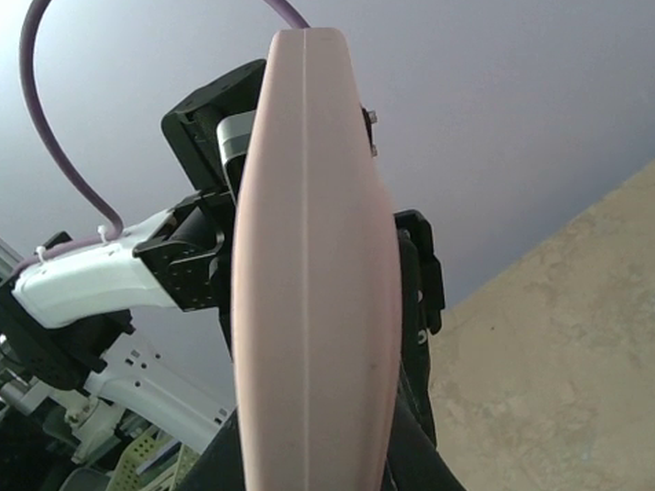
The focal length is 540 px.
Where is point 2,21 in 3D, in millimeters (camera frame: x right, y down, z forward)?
(-425, -292, 676)

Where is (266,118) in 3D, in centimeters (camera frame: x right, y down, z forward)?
(-0.8, -1.6, 6.8)

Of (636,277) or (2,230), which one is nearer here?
(636,277)

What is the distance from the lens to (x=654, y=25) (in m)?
0.692

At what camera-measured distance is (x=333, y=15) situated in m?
0.684

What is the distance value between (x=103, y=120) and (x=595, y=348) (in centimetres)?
66.9

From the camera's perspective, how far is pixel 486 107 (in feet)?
2.404

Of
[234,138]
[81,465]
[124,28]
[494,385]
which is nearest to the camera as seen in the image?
[234,138]

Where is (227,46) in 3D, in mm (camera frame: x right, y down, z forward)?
(-131, -261, 692)

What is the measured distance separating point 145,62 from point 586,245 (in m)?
0.620

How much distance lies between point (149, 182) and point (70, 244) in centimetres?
32.9

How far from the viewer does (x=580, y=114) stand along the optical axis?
73.6 centimetres

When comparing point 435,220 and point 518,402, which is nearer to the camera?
point 518,402

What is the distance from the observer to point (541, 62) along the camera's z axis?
710mm

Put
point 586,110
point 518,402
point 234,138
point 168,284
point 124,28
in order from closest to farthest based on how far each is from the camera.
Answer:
point 234,138
point 168,284
point 518,402
point 124,28
point 586,110

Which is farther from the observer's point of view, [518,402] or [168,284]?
[518,402]

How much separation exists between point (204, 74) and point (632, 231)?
572mm

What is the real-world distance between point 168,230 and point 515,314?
48.0 cm

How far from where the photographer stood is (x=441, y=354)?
0.736m

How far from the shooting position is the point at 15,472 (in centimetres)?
328.2

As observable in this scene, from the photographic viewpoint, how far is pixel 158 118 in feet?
2.390

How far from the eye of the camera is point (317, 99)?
0.228ft

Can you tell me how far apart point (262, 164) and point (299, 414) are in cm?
2.7
